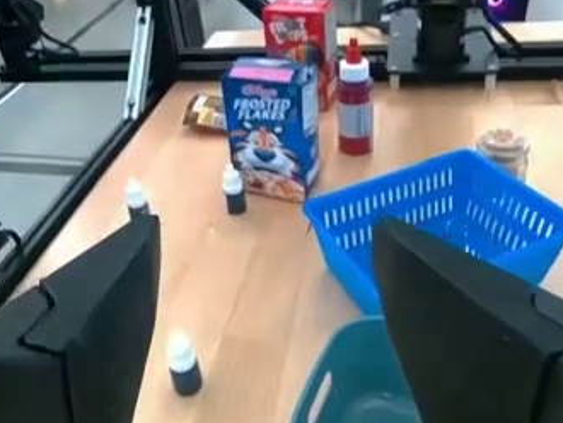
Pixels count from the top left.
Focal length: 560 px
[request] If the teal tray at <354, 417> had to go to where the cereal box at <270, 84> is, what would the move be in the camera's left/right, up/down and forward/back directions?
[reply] 3.6 centimeters left, 20.8 centimeters up and 13.9 centimeters forward
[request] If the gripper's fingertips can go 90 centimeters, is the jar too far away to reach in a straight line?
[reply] no
